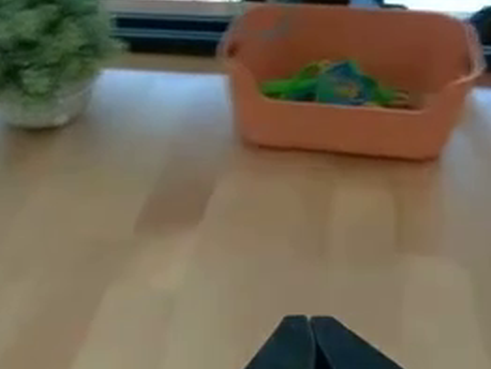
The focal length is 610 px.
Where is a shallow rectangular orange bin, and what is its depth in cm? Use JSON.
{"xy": [413, 47], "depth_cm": 56.0}
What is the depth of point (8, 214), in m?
0.457
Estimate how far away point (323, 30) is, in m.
0.572
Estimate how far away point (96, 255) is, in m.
0.420
